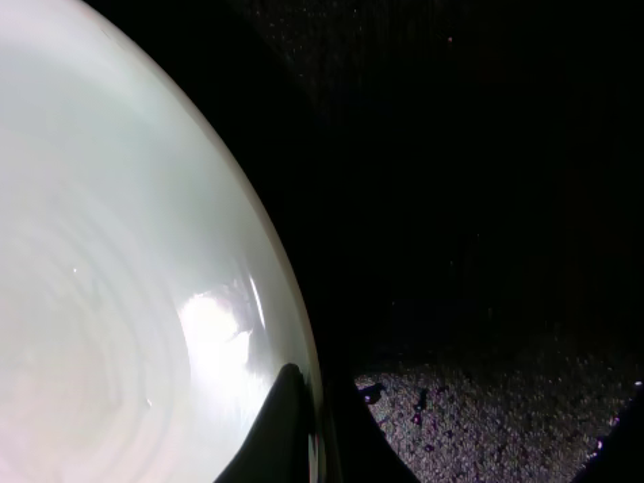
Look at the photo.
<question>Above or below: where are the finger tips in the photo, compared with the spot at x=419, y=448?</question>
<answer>In the photo, the finger tips are above the spot at x=419, y=448.</answer>
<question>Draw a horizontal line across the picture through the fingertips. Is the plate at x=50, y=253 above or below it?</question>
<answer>In the picture, the plate at x=50, y=253 is above the fingertips.</answer>
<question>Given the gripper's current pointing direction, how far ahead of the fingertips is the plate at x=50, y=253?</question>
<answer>Approximately 2.6 centimeters.</answer>
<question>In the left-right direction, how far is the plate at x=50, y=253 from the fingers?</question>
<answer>Should be 6.3 centimeters left.</answer>
